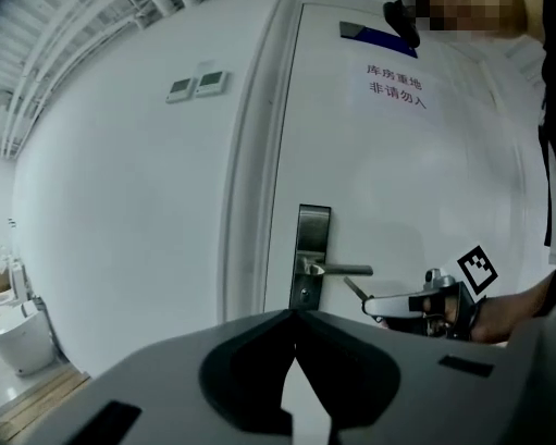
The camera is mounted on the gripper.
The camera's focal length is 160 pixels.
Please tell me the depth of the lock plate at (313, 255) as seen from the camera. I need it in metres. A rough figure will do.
0.35 m from the camera.
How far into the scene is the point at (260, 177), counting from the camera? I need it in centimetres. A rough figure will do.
That's 36 cm.
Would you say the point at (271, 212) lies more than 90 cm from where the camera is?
no
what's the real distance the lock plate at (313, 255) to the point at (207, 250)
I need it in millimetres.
Close to 249 mm.
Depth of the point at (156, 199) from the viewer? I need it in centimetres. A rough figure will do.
I'd estimate 40 cm.
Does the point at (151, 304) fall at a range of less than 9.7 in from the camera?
no
